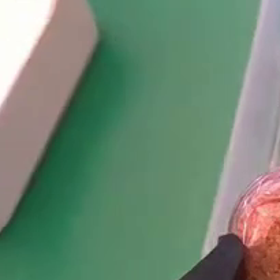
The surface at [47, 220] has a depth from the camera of 29.6 cm.
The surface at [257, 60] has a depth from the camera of 21.7 cm.
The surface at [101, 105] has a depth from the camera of 32.2 cm.
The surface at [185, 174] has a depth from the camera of 28.1 cm.
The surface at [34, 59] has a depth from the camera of 28.6 cm.
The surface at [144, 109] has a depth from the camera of 31.0 cm.
